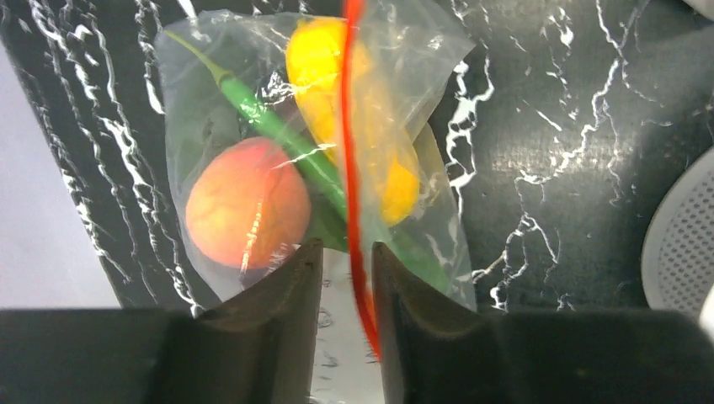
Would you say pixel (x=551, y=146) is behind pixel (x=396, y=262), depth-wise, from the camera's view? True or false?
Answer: True.
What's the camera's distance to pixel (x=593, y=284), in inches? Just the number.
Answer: 9.4
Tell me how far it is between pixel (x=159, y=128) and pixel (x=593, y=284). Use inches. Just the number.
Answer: 13.6
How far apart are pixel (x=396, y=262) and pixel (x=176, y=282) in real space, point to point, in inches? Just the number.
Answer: 12.9
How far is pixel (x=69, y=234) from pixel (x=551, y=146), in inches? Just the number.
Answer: 18.5
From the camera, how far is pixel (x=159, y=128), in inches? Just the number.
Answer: 11.8
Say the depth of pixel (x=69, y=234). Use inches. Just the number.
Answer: 15.5
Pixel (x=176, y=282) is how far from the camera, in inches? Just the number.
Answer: 14.6
